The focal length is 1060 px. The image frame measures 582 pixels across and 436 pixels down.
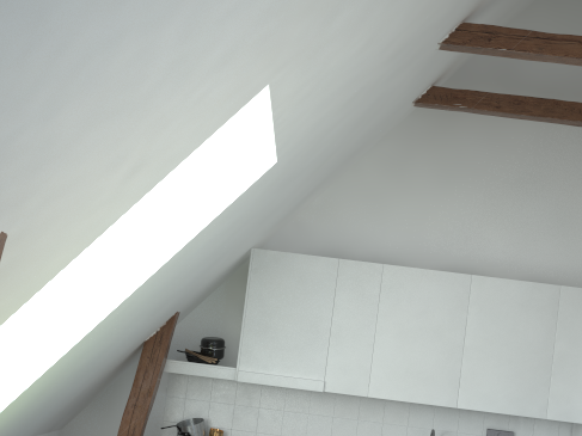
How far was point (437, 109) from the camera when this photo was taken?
7.46 meters

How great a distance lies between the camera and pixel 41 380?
520cm

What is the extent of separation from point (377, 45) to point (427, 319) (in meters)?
2.81

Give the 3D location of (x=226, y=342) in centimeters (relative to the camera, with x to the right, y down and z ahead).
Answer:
(-46, 89, 756)

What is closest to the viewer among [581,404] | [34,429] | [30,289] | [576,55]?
[30,289]

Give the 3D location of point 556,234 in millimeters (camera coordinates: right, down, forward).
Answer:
(1904, 124, 7653)

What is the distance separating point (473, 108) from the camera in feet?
24.1

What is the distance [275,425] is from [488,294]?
69.5 inches

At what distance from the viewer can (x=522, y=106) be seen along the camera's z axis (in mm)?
7330

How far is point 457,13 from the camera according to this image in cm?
570

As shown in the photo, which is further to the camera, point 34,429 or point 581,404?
point 581,404

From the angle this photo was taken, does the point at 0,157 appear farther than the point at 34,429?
No

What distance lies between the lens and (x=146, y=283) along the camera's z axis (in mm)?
5230

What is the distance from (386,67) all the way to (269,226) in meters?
1.89

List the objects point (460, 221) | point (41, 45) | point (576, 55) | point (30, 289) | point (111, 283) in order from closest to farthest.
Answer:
point (41, 45), point (30, 289), point (111, 283), point (576, 55), point (460, 221)

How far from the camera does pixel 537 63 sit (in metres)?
7.83

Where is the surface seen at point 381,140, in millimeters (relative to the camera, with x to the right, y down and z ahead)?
(657, -557, 7757)

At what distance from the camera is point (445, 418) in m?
7.47

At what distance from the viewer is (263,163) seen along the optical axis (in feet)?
17.1

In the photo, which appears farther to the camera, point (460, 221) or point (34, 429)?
point (460, 221)

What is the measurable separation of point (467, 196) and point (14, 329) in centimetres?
374

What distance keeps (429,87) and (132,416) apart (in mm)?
2997

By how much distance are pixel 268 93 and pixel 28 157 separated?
1519 mm
